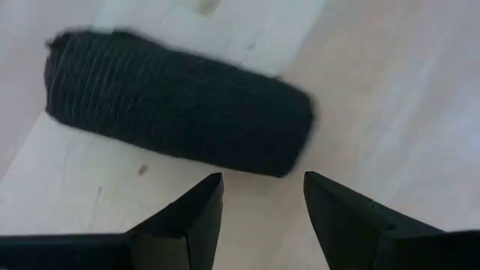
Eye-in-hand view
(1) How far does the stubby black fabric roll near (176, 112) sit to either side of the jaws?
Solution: 1.5 inches to the left
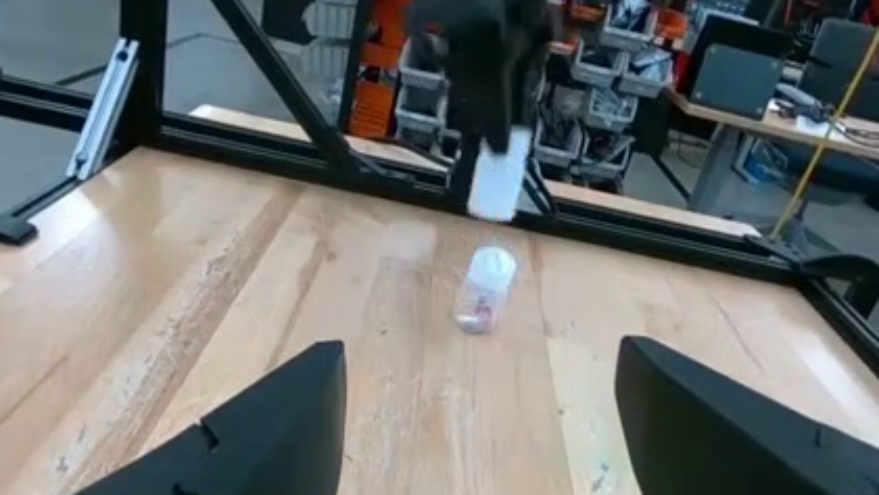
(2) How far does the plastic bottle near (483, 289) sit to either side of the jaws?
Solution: 1.5 inches to the right
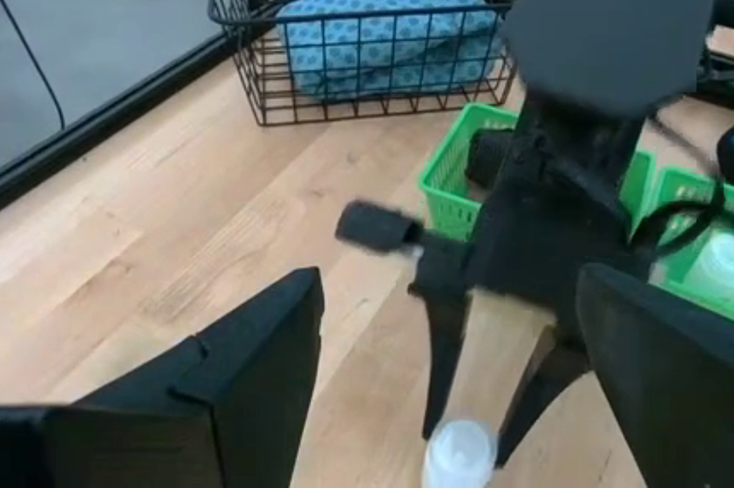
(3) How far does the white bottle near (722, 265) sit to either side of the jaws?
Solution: 7.6 inches to the right
